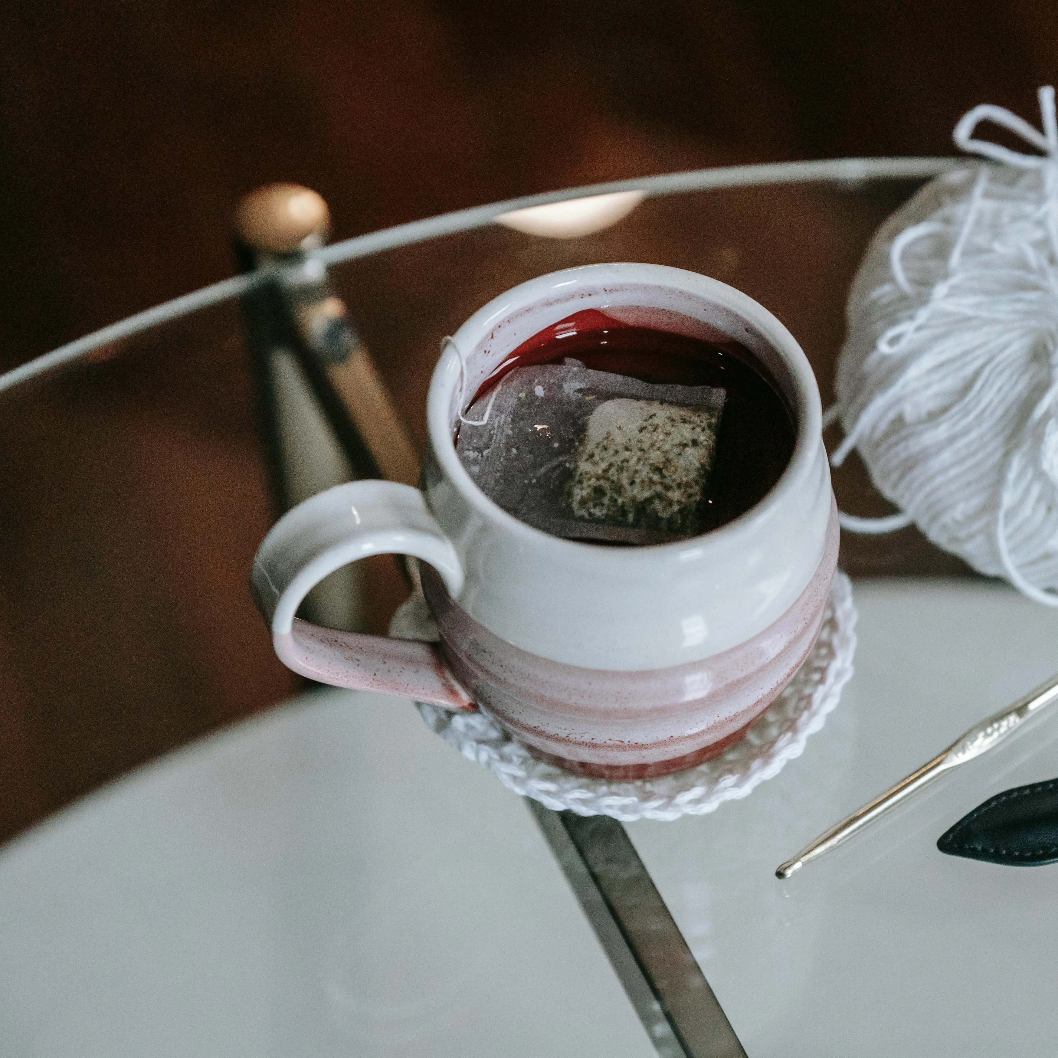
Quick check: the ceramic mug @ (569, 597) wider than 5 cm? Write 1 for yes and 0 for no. 1
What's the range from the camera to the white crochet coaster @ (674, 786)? The camera is 51.6 cm from the white crochet coaster @ (674, 786).
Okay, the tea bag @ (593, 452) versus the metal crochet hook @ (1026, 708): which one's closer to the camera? That would be the tea bag.
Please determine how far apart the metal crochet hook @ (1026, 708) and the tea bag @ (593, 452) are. Best guess: 14.1 cm.
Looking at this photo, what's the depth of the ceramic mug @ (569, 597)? Its depth is about 46.1 cm.
